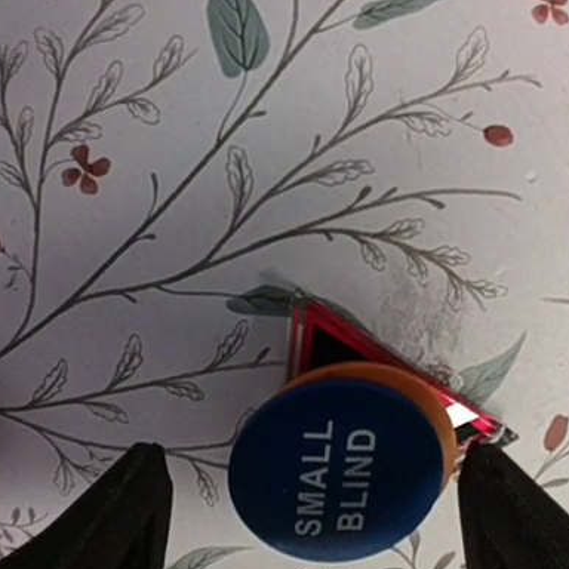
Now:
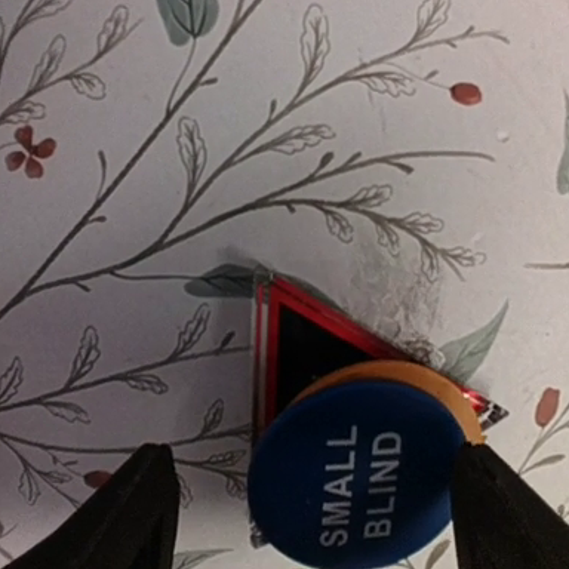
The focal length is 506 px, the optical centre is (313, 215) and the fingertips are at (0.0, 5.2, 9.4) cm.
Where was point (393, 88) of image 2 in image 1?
[430, 127]
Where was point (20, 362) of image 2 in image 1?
[65, 363]
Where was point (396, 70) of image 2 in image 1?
[433, 110]
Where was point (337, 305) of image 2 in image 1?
[366, 328]
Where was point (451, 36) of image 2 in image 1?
[487, 79]
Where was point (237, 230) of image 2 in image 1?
[278, 254]
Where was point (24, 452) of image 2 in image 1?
[62, 447]
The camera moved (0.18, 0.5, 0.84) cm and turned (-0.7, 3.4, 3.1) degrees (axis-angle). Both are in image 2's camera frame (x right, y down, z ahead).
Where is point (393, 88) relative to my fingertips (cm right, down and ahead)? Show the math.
In image 1: (430, 127)
Lens distortion: too large to triangulate
Estimated depth ≈ 11.1 cm
Right of the camera = (x - centre x) · depth / focal length = (393 - 313) · 11.1 / 506 = 1.8 cm
Down from the camera = (y - centre y) · depth / focal length = (88 - 215) · 11.1 / 506 = -2.8 cm
Offset = (right, down, depth) - fingertips = (1.8, -2.8, 11.1) - (0.0, 5.2, 9.4) = (1.8, -8.0, 1.7) cm
Is that point where the fingertips would close? no
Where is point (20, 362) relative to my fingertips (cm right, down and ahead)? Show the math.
In image 1: (65, 363)
Lens distortion: too large to triangulate
Estimated depth ≈ 10.2 cm
Right of the camera ≈ -6.9 cm
Down from the camera ≈ 3.5 cm
Offset = (right, down, depth) - fingertips = (-6.9, 3.5, 10.2) - (0.0, 5.2, 9.4) = (-6.9, -1.7, 0.8) cm
Is that point where the fingertips would close? no
